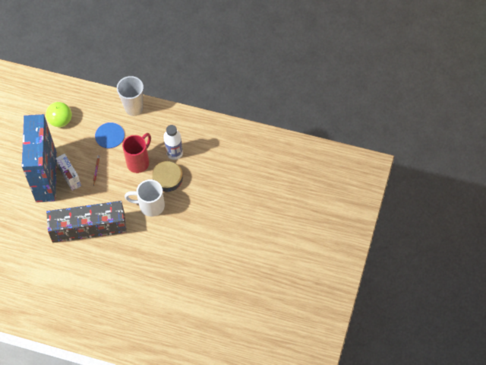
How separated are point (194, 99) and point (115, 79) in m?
0.299

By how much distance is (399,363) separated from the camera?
12.139 feet

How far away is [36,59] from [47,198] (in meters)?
1.110

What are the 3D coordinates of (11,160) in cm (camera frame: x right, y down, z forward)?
(-66.6, -6.2, 336.8)

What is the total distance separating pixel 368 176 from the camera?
3.321 metres

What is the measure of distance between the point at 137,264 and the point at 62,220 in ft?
0.777

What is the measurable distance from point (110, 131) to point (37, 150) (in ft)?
1.043

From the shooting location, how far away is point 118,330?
3.122 metres

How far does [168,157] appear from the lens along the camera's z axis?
3.357 metres

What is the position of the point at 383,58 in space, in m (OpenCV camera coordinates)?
(0.508, -0.445, 4.231)

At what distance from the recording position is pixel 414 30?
4.286m

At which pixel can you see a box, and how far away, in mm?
(68,172), 3272 mm

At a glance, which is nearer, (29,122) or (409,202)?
(29,122)

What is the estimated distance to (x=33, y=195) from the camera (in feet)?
10.701

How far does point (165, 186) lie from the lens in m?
3.282

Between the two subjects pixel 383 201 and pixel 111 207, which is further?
pixel 383 201

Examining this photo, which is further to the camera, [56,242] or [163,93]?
[163,93]

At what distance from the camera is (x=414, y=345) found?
372.7 centimetres
